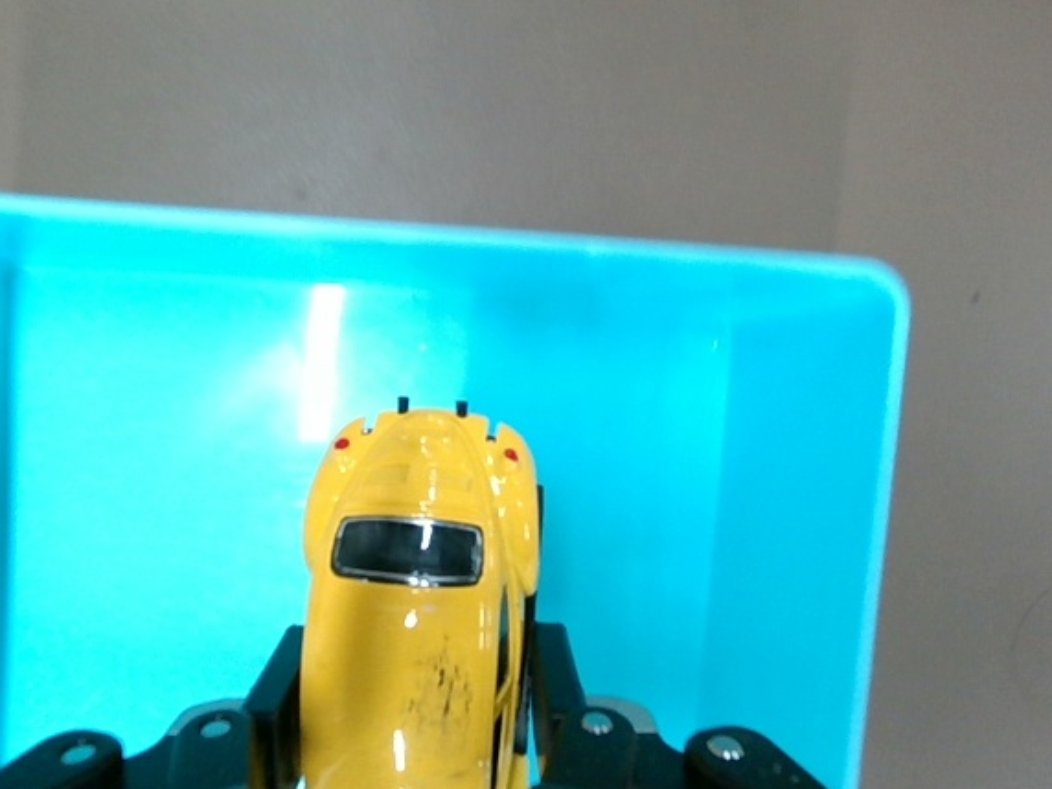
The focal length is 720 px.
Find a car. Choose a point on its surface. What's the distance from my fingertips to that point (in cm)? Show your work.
Where the fingertips would meet: at (424, 661), depth ≈ 16.4 cm
Car: at (420, 567), depth ≈ 12.5 cm
Forward = object depth - fingertip depth = 12.5 - 16.4 = -3.9 cm
Right of the fingertips ≈ 0.2 cm
Down from the fingertips ≈ -3.2 cm
Total distance = sqrt(forward^2 + right^2 + down^2) = sqrt((-3.9)^2 + 0.2^2 + (-3.2)^2) = 5.0 cm
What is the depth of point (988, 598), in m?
0.289
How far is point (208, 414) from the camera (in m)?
0.272
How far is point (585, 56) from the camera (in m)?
0.266
